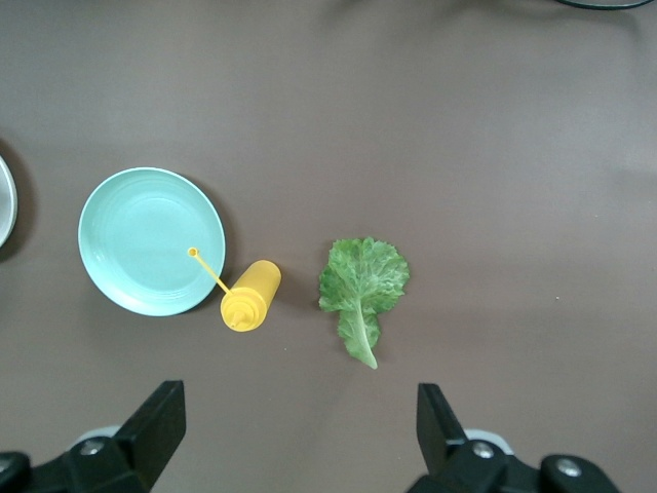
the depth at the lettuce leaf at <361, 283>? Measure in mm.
523 millimeters
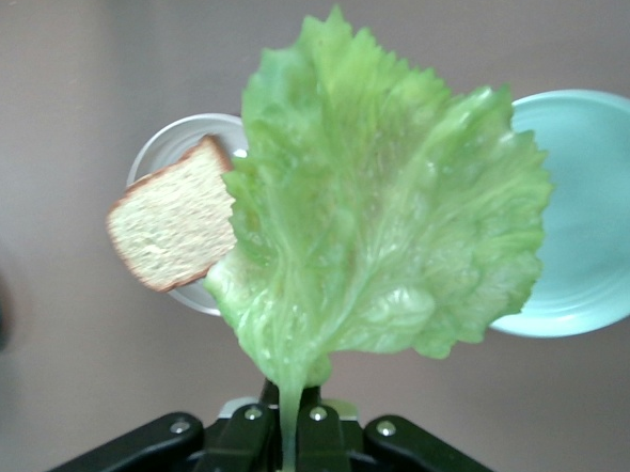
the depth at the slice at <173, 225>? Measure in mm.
384 millimeters
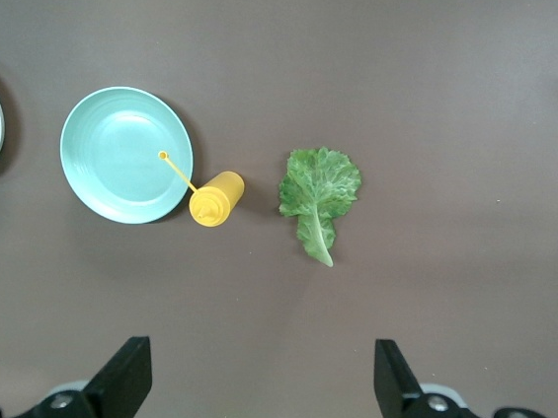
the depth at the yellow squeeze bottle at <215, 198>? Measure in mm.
433 millimeters
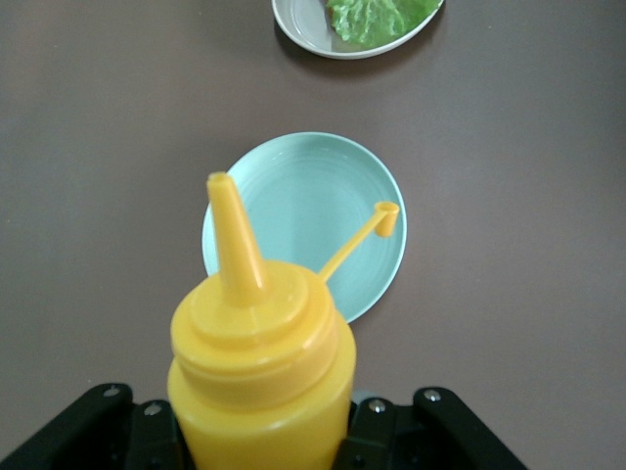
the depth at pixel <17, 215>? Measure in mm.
468 millimeters
